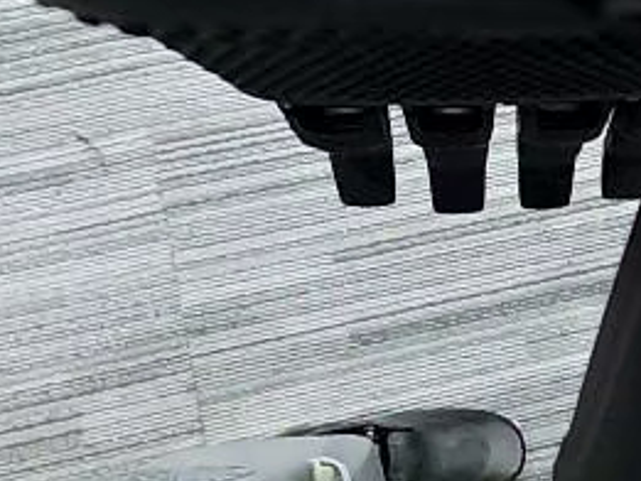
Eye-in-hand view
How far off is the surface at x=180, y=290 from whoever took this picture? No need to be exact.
25 inches
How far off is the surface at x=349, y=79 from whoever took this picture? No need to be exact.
3 inches
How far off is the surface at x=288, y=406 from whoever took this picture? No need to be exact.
23 inches
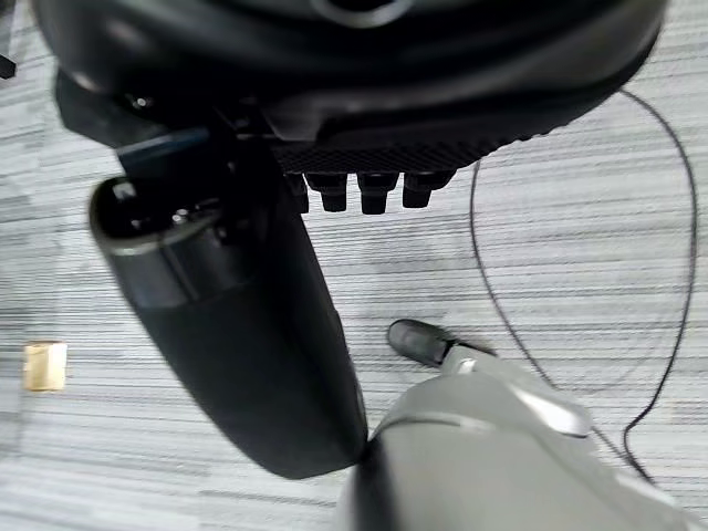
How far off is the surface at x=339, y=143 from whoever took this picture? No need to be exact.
3 inches
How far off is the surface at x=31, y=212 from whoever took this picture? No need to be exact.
33 inches
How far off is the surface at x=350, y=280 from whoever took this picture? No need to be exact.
25 inches
